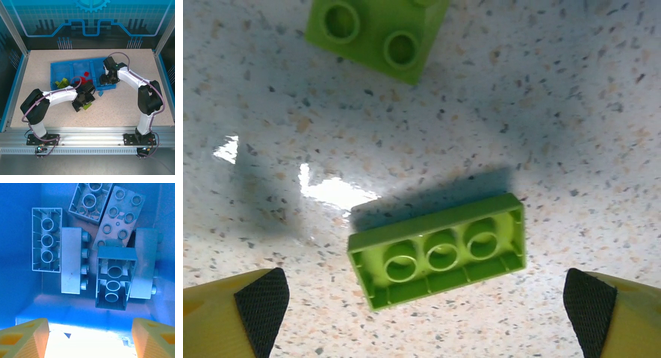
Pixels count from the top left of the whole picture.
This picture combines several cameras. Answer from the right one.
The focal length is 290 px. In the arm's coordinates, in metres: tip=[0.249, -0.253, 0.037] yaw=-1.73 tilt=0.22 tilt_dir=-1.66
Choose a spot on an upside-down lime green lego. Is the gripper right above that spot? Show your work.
Upside-down lime green lego: pixel (437, 250)
Where the gripper would land: (416, 252)
Offset right in the picture ≈ 0.009 m
Offset up in the picture ≈ -0.003 m
Picture right, in the arm's axes = (cos(yaw), sin(yaw)) = (cos(-1.73), sin(-1.73)) = (-0.159, -0.987)
Picture up, in the arm's axes = (-sin(yaw), cos(yaw)) = (0.987, -0.159)
Move = offset right * picture right + offset up * picture up = 0.009 * (-0.159, -0.987) + (-0.003) * (0.987, -0.159) = (-0.004, -0.008) m
New position = tip + move = (0.249, -0.253) + (-0.004, -0.008) = (0.245, -0.261) m
Distance to move = sqrt((-0.004)^2 + (-0.008)^2) = 0.009 m
Lined up (within 0.02 m)? 0.009 < 0.02, so yes
